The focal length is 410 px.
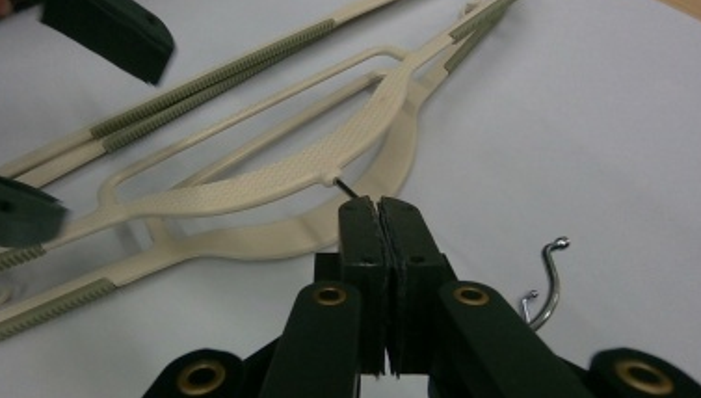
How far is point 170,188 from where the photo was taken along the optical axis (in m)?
0.194

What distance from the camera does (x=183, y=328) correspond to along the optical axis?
0.522 feet

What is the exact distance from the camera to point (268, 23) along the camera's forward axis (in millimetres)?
262

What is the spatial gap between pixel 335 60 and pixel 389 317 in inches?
7.70

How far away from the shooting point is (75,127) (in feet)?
0.707

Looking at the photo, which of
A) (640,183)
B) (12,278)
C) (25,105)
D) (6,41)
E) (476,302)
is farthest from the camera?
(6,41)

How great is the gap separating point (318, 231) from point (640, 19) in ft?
0.824

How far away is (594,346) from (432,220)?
7.9cm

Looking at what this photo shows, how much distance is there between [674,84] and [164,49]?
263 millimetres

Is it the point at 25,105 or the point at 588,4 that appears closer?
the point at 25,105

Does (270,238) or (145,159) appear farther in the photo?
(145,159)

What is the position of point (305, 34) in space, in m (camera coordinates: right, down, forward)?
(-0.027, -0.100, 0.245)

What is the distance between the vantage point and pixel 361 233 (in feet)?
0.289

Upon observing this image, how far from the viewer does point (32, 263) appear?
0.567ft

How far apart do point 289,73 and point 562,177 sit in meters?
0.157

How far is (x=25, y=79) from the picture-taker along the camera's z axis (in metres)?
0.236

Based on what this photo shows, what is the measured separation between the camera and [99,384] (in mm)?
148

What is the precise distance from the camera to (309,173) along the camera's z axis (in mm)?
136

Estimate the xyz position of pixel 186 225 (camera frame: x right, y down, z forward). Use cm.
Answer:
(-7.5, 1.2, 18.3)

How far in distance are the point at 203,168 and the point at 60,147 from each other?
79 mm

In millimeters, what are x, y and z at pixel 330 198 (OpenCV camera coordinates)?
(-10, 0, 191)

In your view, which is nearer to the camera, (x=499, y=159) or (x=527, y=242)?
(x=527, y=242)

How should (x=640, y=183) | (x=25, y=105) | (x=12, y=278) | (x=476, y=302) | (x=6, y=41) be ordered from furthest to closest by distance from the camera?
(x=6, y=41)
(x=25, y=105)
(x=640, y=183)
(x=12, y=278)
(x=476, y=302)
